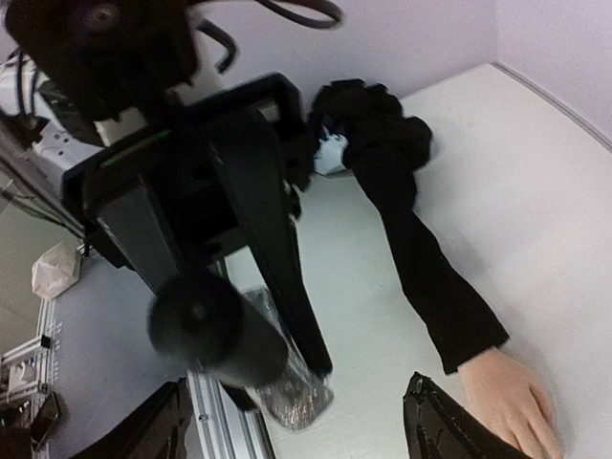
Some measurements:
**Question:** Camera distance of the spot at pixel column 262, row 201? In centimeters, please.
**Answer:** 9.7 cm

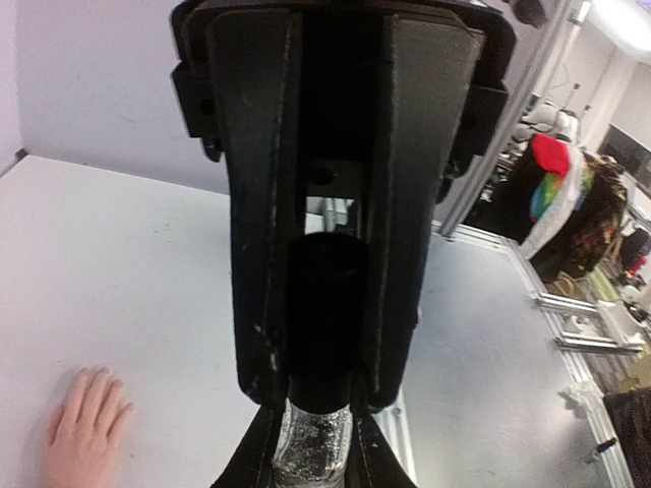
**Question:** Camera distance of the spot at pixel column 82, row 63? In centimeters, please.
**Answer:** 52.5 cm

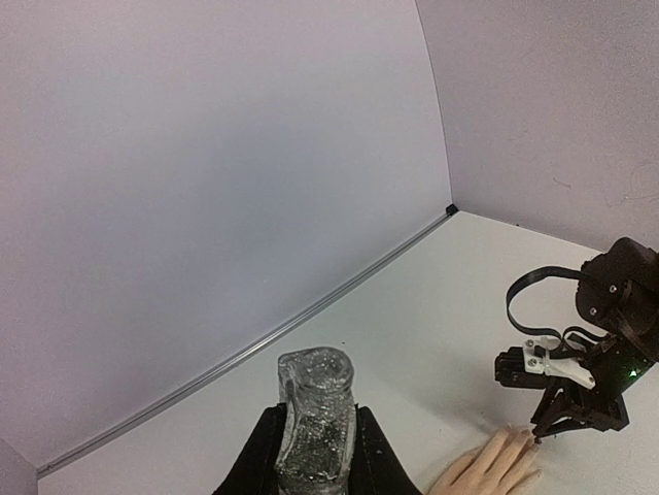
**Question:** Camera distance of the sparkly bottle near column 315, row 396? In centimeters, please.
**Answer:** 8.3 cm

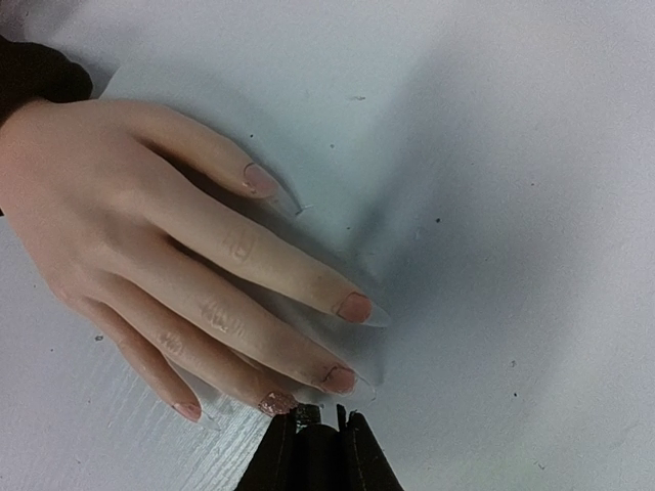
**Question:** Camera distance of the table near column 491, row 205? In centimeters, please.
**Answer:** 12.5 cm

